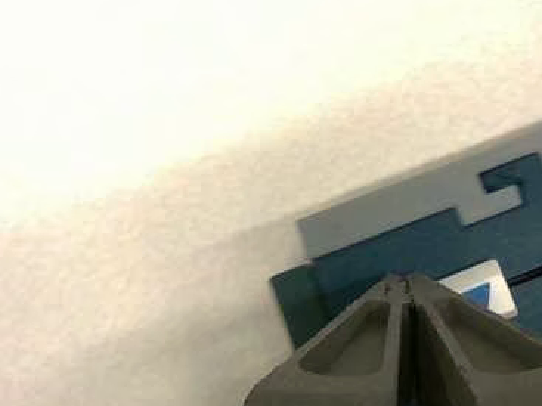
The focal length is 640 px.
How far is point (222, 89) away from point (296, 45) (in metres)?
0.033

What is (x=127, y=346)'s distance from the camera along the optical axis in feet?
0.780

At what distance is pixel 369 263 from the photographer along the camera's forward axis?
150 mm

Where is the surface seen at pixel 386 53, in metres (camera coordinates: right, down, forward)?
(0.045, -0.058, 0.243)

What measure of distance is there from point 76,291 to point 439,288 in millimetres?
157

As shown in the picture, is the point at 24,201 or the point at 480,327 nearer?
the point at 480,327

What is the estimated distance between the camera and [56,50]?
252 millimetres

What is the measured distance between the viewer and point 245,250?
239mm

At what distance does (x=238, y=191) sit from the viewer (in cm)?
24.1

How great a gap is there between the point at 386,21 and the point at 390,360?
0.180 m

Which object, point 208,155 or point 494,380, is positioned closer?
point 494,380

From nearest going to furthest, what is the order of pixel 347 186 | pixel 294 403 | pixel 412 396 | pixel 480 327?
pixel 294 403 → pixel 480 327 → pixel 412 396 → pixel 347 186

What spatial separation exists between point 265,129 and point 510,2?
0.110m

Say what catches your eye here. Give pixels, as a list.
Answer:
- top slider [483, 288]

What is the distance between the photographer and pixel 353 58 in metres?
0.244

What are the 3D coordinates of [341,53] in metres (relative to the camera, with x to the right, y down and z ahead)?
(0.028, -0.058, 0.244)

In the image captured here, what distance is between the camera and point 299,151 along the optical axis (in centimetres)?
24.1

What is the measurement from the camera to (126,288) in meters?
0.240
